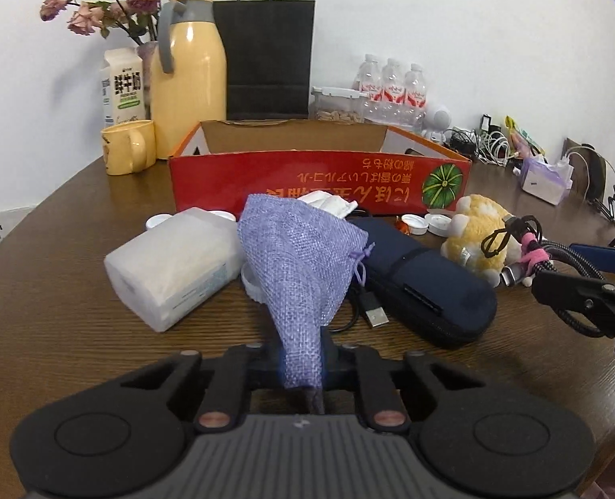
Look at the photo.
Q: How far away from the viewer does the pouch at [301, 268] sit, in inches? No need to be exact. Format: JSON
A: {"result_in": 6}
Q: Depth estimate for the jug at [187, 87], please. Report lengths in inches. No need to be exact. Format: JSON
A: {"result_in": 16}
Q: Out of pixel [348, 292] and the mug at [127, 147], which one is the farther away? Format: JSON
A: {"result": "mug at [127, 147]"}
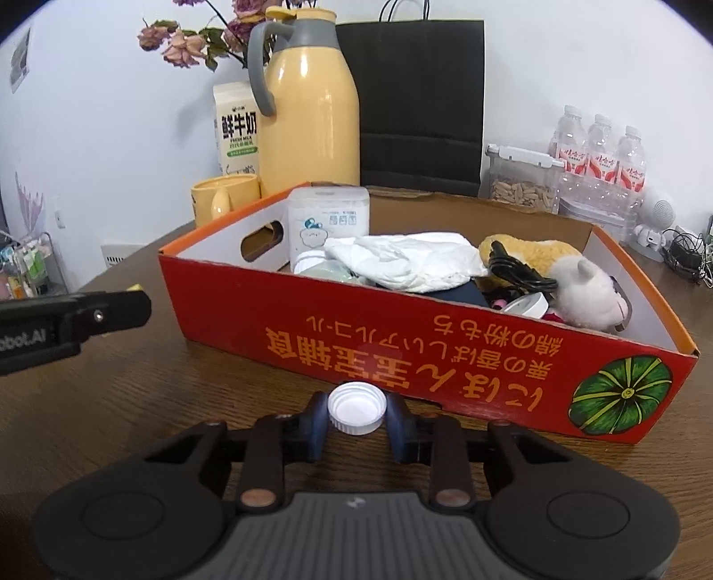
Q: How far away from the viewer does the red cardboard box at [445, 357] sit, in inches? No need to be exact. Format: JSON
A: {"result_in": 6}
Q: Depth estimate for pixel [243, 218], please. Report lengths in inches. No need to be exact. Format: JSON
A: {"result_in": 10}
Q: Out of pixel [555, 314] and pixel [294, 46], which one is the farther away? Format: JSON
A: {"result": "pixel [294, 46]"}
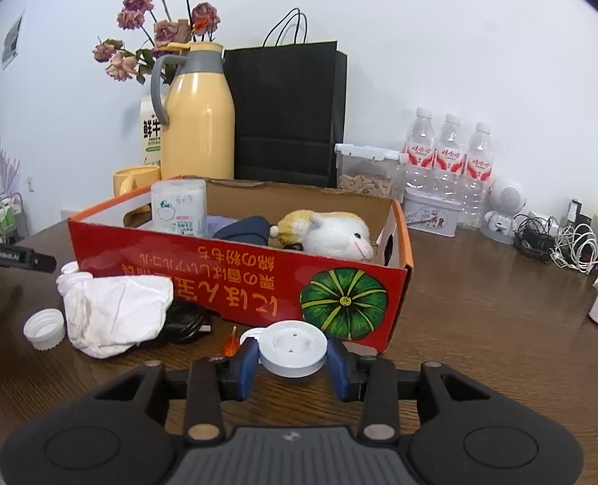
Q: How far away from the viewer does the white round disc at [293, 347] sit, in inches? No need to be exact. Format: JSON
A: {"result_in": 5}
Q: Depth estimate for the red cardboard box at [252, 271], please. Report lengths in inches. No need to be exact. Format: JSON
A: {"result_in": 8}
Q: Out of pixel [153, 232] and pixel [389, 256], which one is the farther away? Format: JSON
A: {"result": "pixel [389, 256]"}
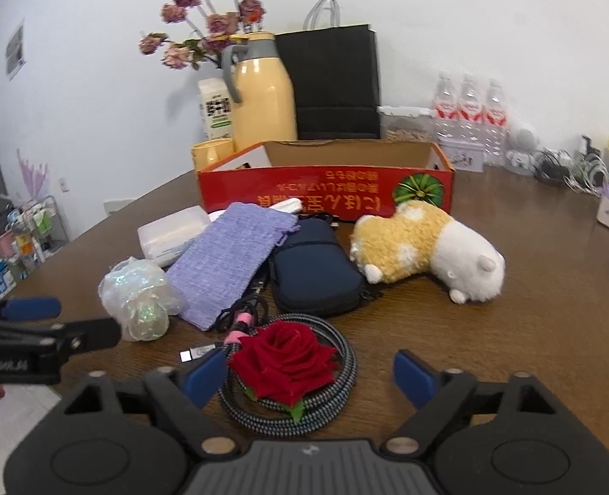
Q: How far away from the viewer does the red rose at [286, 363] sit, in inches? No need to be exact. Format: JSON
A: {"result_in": 6}
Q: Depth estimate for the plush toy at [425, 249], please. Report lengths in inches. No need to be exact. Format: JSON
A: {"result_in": 10}
